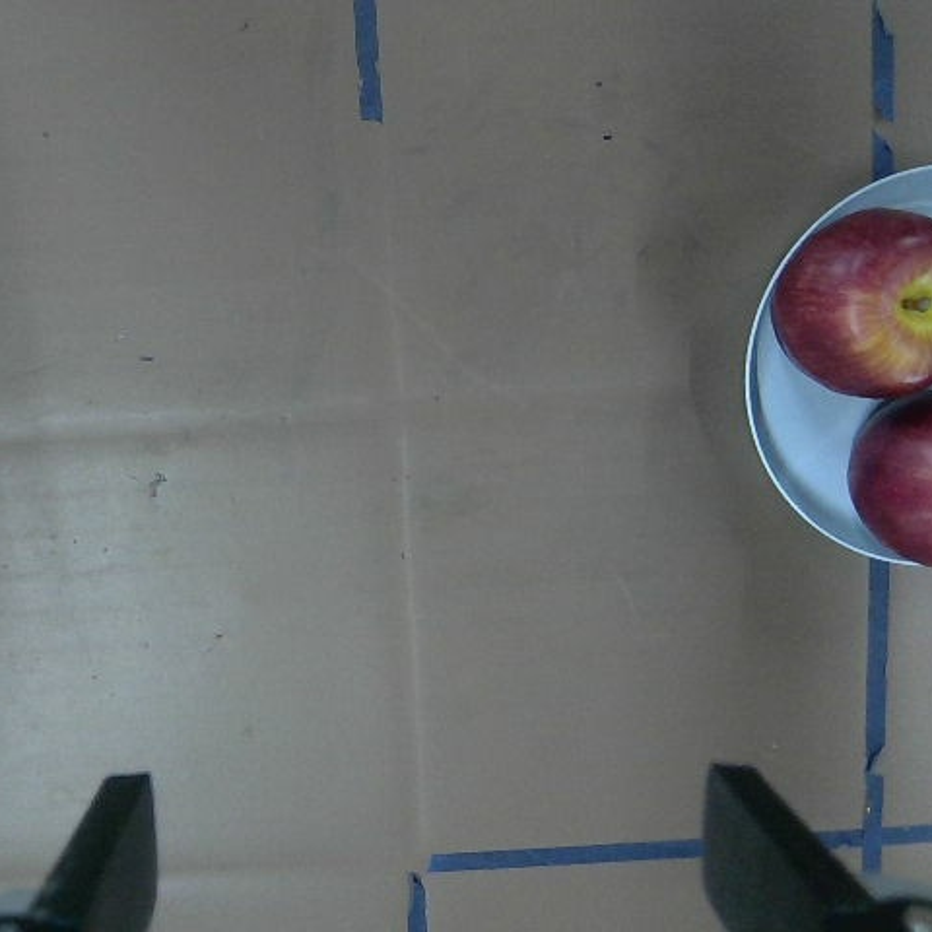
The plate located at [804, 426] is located 0.341m from the end effector's fingertips.
